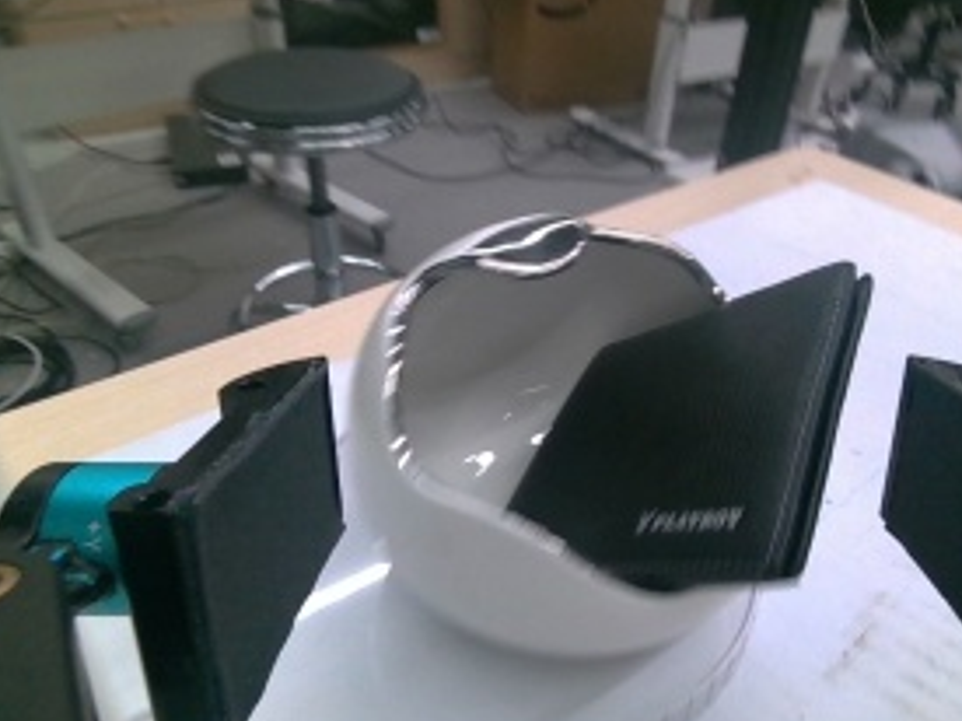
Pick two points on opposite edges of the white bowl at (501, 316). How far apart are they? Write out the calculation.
Real size ≈ 12.3 cm
Edge pixels: (528, 218), (544, 652)
Size in pixels = √((544 − 528)² + (652 − 218)²) = 434 px
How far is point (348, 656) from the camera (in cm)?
22.7
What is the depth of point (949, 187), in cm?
177.9
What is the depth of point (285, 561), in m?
0.084
